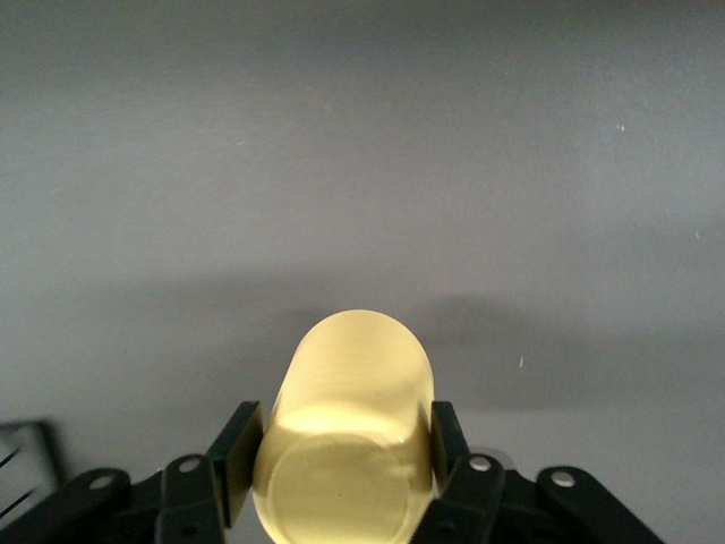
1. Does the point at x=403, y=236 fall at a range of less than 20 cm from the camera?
no
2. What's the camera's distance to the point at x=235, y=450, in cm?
Roughly 12.7 cm from the viewpoint.
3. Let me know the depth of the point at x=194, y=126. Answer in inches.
The camera is 11.3 in from the point at x=194, y=126.
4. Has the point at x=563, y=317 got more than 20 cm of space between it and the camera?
yes
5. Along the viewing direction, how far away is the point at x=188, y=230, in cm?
About 30.1 cm from the camera.
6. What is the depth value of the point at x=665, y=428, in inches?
The camera is 11.5 in from the point at x=665, y=428.
